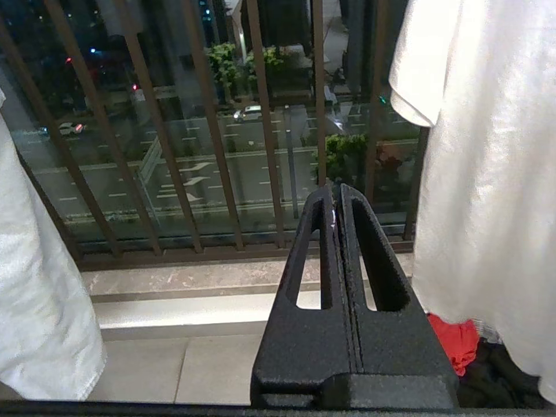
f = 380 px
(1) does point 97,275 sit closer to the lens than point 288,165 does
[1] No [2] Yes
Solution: 1
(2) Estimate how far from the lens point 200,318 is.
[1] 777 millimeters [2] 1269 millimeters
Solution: 2
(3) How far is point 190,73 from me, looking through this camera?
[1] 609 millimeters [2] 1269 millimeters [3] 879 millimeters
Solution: 3
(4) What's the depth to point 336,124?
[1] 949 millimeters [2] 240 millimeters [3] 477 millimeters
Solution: 1
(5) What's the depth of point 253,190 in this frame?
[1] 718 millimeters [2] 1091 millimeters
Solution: 2
